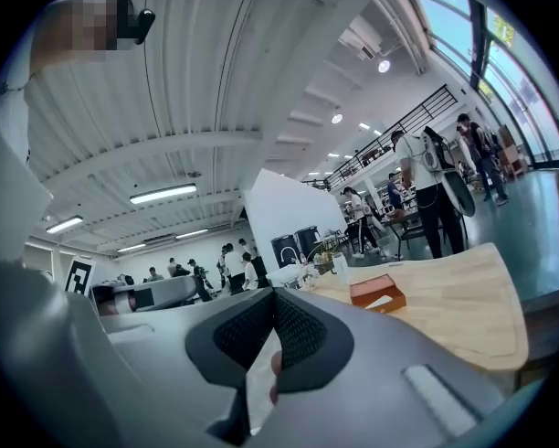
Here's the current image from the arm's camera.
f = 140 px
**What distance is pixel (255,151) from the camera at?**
6.8ft

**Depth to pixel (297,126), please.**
19.8ft

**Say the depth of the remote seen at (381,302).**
1.6ft

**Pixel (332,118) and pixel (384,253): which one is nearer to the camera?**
Pixel (384,253)

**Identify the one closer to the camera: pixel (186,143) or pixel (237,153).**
Pixel (186,143)

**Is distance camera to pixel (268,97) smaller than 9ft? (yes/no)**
Yes

